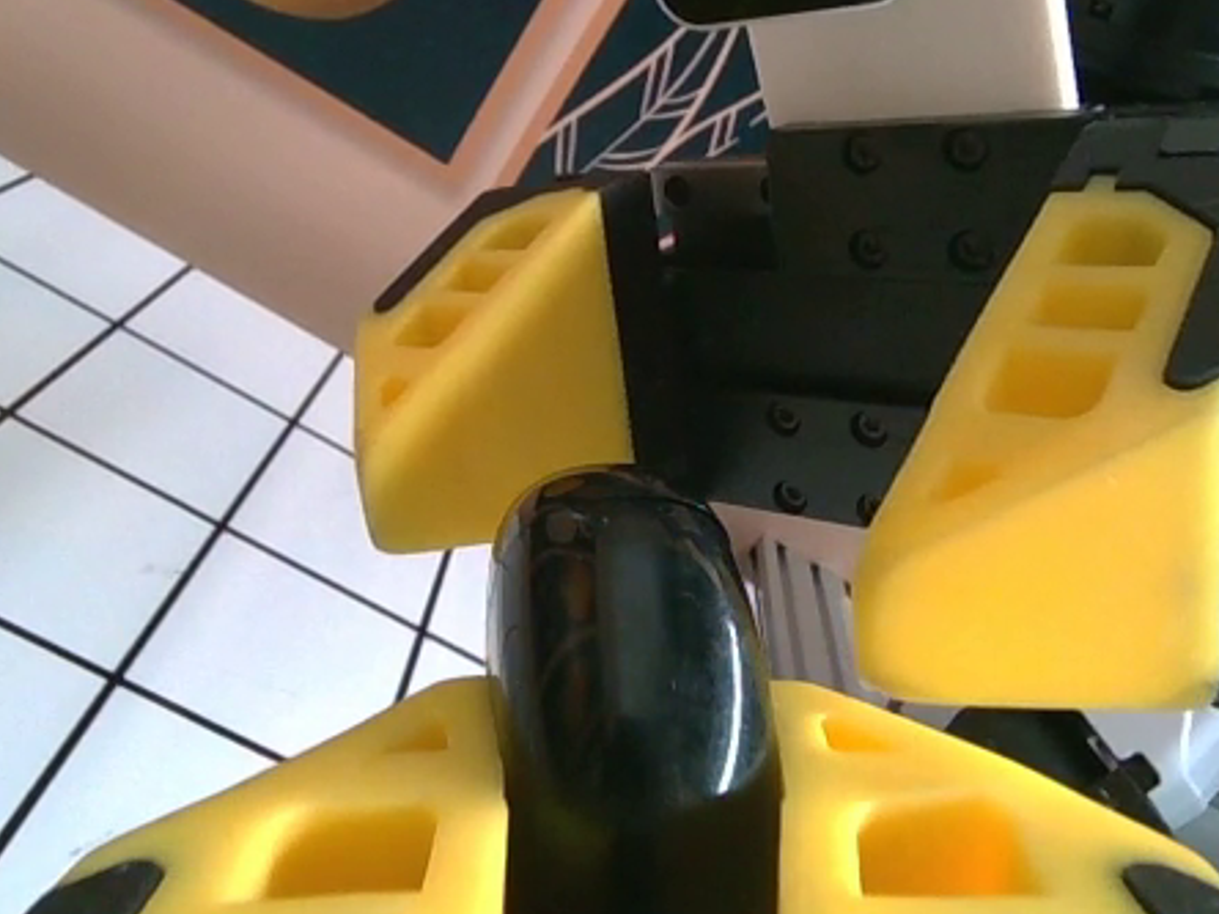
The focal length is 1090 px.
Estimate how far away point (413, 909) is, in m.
0.059
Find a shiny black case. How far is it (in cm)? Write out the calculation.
Pixel: (624, 673)
Opposite edges: (501, 742), (773, 728)
Apparent size = sqrt((773 - 501)**2 + (742 - 728)**2) = 272 px
Actual size ~ 1.9 cm
Distance from the camera = focal length * actual size / apparent size = 1090 * 1.9 / 272 = 7.6 cm
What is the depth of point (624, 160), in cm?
67.8
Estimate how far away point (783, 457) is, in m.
0.190
